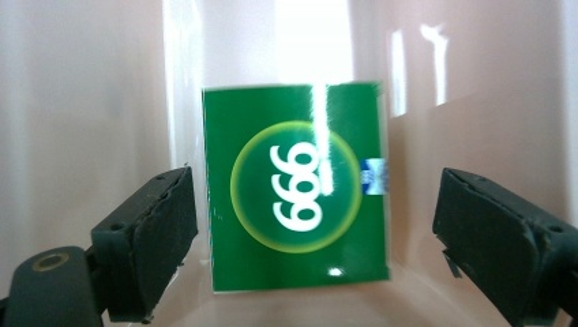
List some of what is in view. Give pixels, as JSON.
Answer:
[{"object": "green packet", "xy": [296, 225]}]

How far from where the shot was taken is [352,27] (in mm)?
201

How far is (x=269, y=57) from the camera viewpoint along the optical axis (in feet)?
0.656

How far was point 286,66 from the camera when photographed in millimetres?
201

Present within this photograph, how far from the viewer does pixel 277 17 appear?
0.198m

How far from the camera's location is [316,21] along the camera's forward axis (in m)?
0.200
